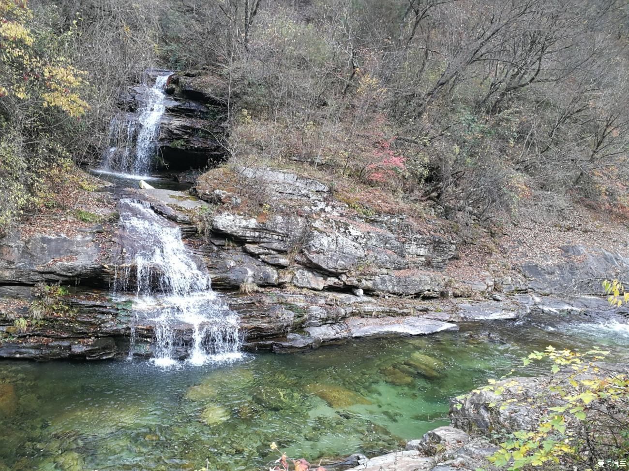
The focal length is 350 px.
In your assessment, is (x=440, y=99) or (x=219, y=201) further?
(x=440, y=99)

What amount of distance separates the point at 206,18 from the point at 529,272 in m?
18.7

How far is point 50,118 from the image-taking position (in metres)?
8.61

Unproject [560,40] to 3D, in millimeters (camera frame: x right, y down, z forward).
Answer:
(10987, -8725, 15469)

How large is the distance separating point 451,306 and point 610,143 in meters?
13.7

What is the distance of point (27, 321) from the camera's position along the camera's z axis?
278 inches

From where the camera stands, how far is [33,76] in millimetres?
7574

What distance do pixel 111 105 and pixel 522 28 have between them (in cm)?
1581

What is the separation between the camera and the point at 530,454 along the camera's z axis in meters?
3.09

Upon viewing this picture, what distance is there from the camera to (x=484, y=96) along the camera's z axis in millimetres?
16578

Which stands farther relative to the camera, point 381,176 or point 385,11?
point 385,11

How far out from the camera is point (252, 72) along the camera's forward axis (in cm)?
1441

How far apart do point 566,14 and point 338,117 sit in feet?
35.4

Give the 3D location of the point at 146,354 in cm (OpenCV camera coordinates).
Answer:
(-370, 262, 762)

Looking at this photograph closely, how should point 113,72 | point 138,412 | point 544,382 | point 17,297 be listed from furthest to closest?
point 113,72, point 17,297, point 138,412, point 544,382

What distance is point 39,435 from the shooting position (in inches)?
205

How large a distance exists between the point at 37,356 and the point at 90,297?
1430mm

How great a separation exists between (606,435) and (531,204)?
53.9 ft

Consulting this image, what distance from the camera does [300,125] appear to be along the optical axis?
555 inches

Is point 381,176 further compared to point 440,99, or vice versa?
point 440,99

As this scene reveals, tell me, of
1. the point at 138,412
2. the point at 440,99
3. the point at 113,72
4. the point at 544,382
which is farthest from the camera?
the point at 440,99

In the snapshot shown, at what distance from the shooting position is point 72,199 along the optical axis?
9320 mm

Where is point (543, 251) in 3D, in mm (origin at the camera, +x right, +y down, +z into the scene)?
(9935, 713, 14992)
